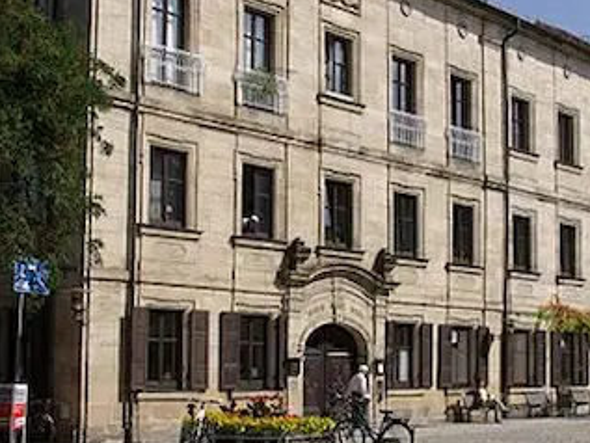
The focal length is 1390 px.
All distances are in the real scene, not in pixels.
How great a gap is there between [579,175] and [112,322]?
63.6 ft

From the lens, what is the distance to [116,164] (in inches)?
1062

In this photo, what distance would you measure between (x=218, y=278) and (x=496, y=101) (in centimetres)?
1228

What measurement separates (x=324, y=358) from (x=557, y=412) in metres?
9.91

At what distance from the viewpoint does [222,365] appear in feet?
94.3

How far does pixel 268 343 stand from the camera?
30144 millimetres

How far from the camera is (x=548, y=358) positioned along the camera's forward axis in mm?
39396

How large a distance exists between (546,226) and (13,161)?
72.6ft

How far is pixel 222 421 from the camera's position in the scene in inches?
925

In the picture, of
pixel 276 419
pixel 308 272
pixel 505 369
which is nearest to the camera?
pixel 276 419

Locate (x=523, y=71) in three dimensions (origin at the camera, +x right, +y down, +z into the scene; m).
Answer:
(6.47, -4.23, 39.01)

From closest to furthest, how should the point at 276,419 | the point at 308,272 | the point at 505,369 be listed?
the point at 276,419 < the point at 308,272 < the point at 505,369

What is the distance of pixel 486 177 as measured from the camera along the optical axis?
123 feet

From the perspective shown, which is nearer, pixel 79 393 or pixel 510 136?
pixel 79 393

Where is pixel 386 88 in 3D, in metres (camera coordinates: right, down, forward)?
(2.24, -3.27, 34.07)

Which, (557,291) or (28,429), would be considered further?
(557,291)

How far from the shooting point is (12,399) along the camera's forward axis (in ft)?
83.0

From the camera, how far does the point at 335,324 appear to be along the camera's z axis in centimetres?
3194

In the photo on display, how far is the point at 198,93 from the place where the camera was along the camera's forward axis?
28.9m

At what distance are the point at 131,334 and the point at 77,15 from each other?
6.27m

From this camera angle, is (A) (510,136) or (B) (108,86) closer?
(B) (108,86)

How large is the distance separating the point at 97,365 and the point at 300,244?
6.08 meters

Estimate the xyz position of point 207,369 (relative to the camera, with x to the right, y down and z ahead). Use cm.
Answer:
(-177, 300, 2842)
